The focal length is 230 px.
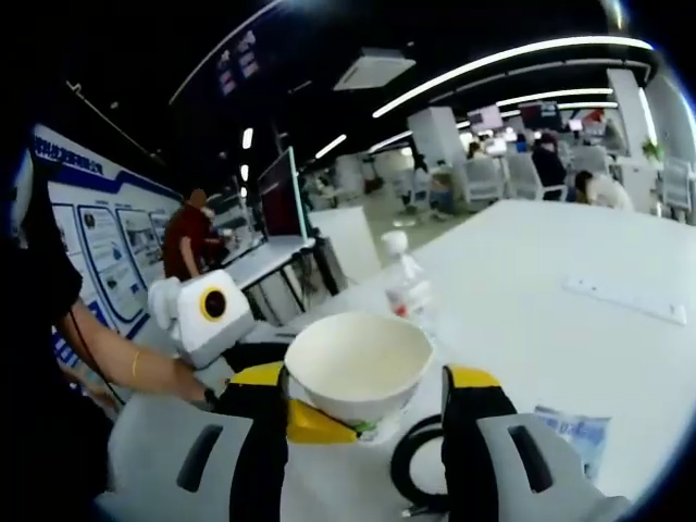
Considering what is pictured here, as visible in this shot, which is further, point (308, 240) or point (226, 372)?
point (308, 240)

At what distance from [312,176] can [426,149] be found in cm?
294.8

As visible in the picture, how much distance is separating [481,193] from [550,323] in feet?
8.67

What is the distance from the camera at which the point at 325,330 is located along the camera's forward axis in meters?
0.13

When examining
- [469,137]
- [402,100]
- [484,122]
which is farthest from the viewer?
[469,137]

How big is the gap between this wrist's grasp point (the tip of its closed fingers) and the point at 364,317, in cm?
2.7

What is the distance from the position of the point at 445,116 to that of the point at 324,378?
20.392 ft

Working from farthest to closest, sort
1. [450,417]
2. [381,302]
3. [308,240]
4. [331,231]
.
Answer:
1. [331,231]
2. [308,240]
3. [381,302]
4. [450,417]

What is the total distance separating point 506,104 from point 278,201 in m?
5.75

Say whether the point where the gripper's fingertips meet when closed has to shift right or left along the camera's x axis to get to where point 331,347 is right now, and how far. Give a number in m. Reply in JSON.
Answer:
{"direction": "left", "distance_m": 0.027}

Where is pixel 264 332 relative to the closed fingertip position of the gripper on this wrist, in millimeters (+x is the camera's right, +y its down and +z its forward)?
(-99, 5, 65)

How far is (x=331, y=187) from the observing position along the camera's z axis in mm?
5496

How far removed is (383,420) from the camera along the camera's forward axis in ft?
0.33

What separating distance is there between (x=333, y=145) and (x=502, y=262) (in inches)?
227.76

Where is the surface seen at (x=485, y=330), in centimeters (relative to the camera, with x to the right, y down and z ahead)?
(19.1, 9.8, 30.5)

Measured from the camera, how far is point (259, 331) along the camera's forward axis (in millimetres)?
194

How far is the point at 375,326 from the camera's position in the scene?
126mm

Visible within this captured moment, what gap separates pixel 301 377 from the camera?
3.82 inches

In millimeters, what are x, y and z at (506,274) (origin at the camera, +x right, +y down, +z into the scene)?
(300, 18, 406)

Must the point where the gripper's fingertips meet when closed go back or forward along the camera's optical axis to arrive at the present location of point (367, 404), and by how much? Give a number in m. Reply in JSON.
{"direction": "back", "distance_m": 0.041}

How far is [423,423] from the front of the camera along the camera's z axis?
0.660ft

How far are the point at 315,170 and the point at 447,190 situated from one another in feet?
11.29

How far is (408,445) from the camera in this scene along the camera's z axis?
0.18 meters

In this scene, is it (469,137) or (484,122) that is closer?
(484,122)

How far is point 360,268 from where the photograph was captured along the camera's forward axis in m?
2.09

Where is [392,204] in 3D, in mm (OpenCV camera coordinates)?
(759, -1454, 5348)

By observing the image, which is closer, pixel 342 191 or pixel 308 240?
pixel 308 240
